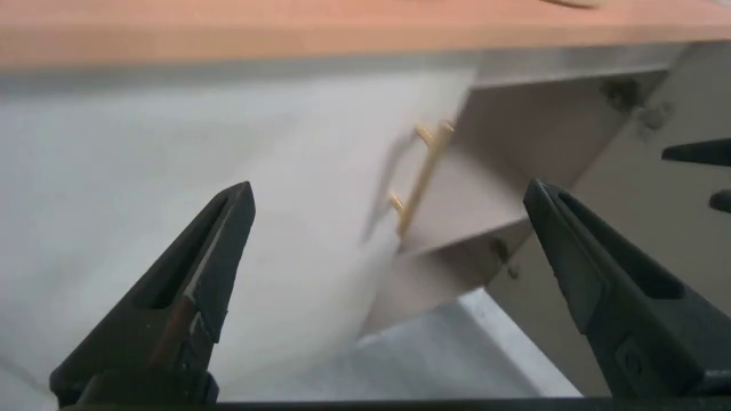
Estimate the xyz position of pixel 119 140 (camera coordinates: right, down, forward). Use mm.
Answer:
(-138, -39, 207)

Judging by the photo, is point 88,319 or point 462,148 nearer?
point 88,319

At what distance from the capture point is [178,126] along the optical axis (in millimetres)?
218

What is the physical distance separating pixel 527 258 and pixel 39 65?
0.816 m

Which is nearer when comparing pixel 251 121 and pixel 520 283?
pixel 251 121

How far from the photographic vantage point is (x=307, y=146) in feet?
0.926

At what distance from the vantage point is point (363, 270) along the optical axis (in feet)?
1.738

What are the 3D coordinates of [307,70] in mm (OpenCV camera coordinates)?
(-34, -86, 227)

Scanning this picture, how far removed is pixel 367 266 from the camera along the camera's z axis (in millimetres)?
526

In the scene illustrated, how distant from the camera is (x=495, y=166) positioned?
74.2 cm

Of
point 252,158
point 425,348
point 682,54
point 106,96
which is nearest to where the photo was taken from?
point 106,96

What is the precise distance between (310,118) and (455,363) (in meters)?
0.843

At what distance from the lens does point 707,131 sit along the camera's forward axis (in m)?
0.475

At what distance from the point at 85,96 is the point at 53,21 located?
0.108 ft

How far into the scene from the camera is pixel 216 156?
25.0cm

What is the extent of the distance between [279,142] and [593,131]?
0.562 metres

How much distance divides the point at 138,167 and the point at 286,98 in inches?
3.97

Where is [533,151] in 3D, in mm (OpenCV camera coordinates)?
(332, -114, 719)

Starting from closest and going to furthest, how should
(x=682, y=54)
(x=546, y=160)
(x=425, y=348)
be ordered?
(x=682, y=54) → (x=546, y=160) → (x=425, y=348)

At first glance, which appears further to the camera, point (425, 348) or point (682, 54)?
point (425, 348)

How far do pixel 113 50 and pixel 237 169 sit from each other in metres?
0.113

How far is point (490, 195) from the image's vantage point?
0.683 m

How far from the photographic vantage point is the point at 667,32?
37.7 cm
